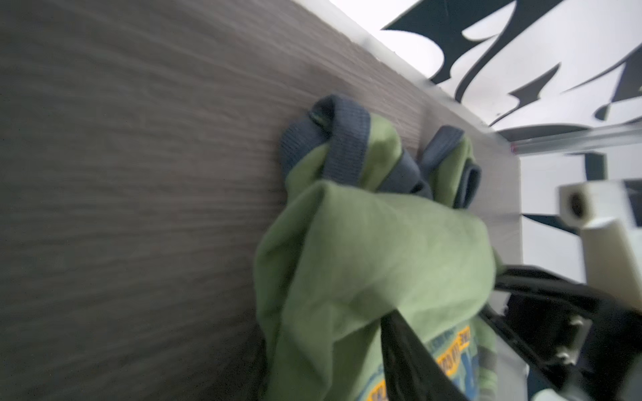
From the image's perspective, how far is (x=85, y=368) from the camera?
0.198 ft

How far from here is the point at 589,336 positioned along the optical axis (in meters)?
0.132

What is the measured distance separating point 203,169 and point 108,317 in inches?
1.89

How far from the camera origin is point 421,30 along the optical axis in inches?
7.63

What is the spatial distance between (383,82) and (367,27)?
56 millimetres

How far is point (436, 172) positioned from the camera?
6.93 inches

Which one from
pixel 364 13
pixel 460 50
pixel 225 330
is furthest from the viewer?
pixel 460 50

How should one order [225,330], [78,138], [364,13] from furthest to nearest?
[364,13]
[225,330]
[78,138]

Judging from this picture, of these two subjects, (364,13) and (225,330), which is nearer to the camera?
(225,330)

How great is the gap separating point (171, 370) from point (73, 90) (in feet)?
0.272

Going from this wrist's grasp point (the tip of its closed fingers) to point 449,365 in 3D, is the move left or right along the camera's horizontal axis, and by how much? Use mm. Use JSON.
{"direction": "right", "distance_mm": 78}

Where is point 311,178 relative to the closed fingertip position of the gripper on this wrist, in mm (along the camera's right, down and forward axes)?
(-6, -58, 7)

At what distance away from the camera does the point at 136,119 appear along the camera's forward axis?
0.225 ft

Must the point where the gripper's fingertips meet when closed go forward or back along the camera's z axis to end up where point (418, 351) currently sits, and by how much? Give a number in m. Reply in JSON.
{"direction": "back", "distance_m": 0.027}

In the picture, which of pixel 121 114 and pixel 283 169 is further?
pixel 283 169

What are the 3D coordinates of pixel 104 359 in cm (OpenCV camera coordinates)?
(-6.2, 4.3, 6.3)

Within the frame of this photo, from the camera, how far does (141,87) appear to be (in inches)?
2.74

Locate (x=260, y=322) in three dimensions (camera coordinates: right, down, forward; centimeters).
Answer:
(-2.3, 4.3, 8.1)

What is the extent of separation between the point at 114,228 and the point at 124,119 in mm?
30

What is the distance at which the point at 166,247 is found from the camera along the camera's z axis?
7.3 cm

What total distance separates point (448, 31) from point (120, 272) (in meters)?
0.267

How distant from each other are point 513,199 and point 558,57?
325 mm

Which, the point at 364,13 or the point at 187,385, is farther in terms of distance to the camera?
the point at 364,13

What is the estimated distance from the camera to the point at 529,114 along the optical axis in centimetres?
37.6

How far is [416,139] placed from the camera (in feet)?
0.630

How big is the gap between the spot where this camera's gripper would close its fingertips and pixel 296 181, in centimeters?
5.8

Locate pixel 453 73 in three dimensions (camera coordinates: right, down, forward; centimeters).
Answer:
(14.8, -13.0, 25.6)
